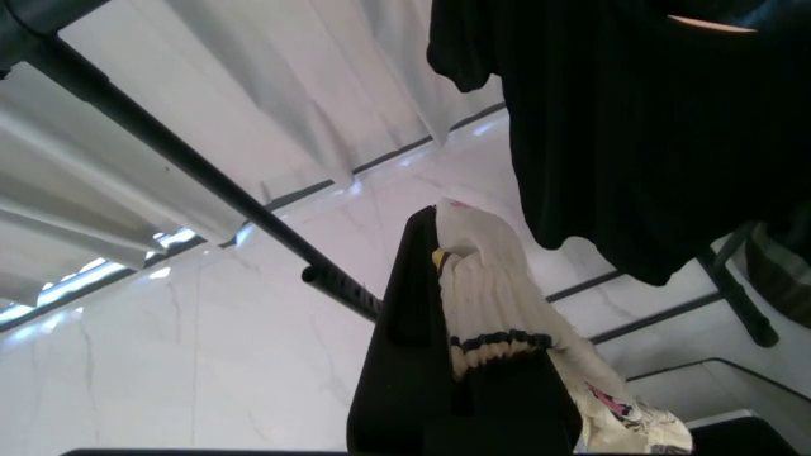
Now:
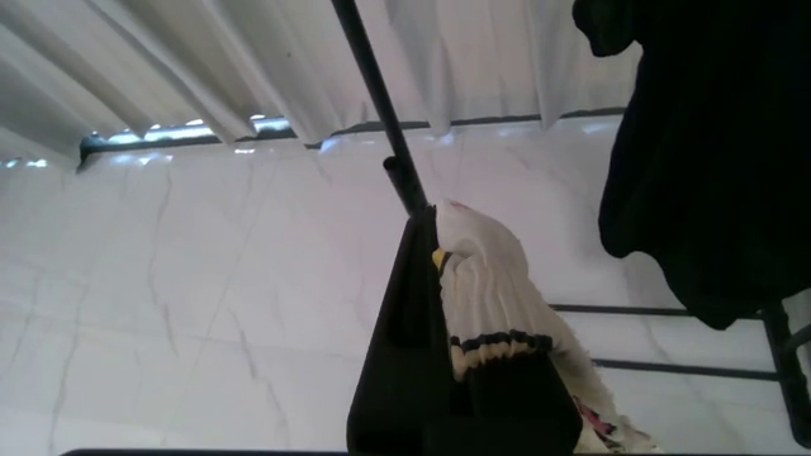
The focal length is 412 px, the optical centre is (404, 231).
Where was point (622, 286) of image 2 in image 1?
[568, 268]
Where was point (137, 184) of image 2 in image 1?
[50, 354]
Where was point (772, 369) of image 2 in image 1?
[714, 289]
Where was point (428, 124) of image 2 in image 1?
[332, 181]
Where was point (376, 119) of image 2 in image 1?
[280, 195]
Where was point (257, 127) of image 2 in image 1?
[164, 244]
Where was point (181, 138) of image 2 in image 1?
[84, 286]
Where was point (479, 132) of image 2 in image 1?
[383, 170]
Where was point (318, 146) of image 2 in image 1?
[233, 241]
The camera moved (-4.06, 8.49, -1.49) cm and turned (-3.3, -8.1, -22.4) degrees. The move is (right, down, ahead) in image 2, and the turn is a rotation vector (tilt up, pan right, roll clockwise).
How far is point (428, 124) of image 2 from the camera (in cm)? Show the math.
In image 1: (332, 181)
Lens distortion: small
Corrected for the turn = (332, 181) rotated by (3.3, 8.1, 22.4) degrees = (418, 145)
Disparity in y = 145 - 124 = 21 px
Pixels from centre = 145 - 231 = -86 px
Depth = (focal length * move down - pixels from centre * move ahead) / disparity = (412 * 8.49 - (-86) * (-1.49)) / 21 = (3497.88 - 128.14) / 21 = 3369.74 / 21 = 160.5 cm
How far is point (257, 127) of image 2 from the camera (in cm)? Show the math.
In image 1: (164, 244)
Lens distortion: small
Corrected for the turn = (164, 244) rotated by (3.3, 8.1, 22.4) degrees = (251, 145)
Disparity in y = 145 - 127 = 18 px
Pixels from centre = 145 - 231 = -86 px
Depth = (focal length * move down - pixels from centre * move ahead) / disparity = (412 * 8.49 - (-86) * (-1.49)) / 18 = (3497.88 - 128.14) / 18 = 3369.74 / 18 = 187.2 cm
